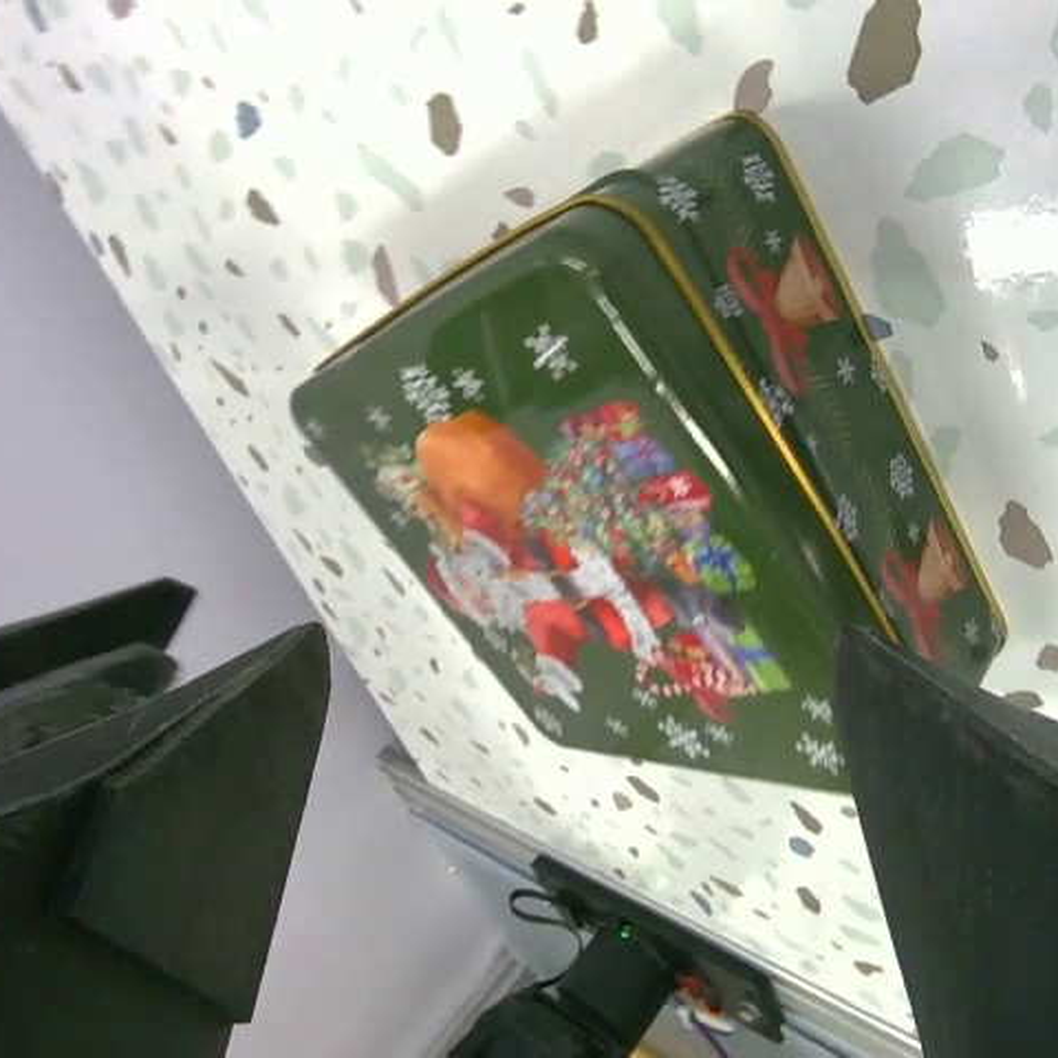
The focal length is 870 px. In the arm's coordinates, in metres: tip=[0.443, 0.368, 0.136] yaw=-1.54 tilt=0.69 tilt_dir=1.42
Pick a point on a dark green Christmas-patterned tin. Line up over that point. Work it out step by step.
Dark green Christmas-patterned tin: at (629, 435)
Spot straight below the gripper: (775, 461)
Offset right in the picture ≈ -0.028 m
Offset up in the picture ≈ 0.002 m
Picture right, in the arm's axes = (cos(yaw), sin(yaw)) = (cos(-1.54), sin(-1.54)) = (0.031, -1.000)
Picture up, in the arm's axes = (-sin(yaw), cos(yaw)) = (1.000, 0.031)
Move = offset right × picture right + offset up × picture up = -0.028 × (0.031, -1.000) + 0.002 × (1.000, 0.031) = (0.001, 0.028) m
Goal = tip + move = (0.443, 0.368) + (0.001, 0.028) = (0.444, 0.396) m
Distance to move = √(0.001² + 0.028²) = 0.028 m
Already lined up (within 0.02 m)? 0.028 ≥ 0.02, so no
